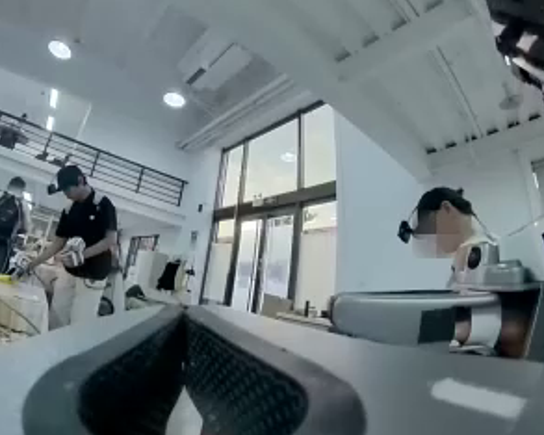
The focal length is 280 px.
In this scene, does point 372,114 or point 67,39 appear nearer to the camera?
point 372,114

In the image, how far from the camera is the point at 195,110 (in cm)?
657.3

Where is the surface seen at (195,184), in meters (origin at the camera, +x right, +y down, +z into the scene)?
(-1.853, -0.791, 6.748)

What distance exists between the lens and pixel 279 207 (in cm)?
531.4

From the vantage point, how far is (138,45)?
15.310ft

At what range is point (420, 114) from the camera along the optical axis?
8.411 ft

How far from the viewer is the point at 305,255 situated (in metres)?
4.735

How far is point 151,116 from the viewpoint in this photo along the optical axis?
21.255 ft

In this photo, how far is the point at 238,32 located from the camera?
55.96 inches

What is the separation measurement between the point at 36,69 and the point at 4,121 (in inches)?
58.41

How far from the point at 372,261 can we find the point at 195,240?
157.93 inches

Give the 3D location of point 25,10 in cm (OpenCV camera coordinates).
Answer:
(-475.3, -422.0, 321.0)

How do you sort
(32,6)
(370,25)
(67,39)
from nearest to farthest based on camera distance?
(370,25) → (32,6) → (67,39)

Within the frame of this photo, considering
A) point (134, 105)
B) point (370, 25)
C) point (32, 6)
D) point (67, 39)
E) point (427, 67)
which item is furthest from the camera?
point (134, 105)

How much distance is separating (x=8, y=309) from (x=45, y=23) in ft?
20.421

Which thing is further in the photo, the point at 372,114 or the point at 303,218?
the point at 303,218

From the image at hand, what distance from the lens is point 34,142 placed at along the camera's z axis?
15.449 feet

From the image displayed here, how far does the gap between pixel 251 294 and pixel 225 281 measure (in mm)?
756

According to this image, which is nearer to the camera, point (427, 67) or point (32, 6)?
point (427, 67)

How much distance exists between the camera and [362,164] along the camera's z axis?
3.966 m

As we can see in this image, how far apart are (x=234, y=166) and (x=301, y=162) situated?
1951 millimetres

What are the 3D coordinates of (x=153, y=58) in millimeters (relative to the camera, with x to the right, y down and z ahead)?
(-2401, -3435, 5022)

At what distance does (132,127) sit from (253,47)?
5905 mm
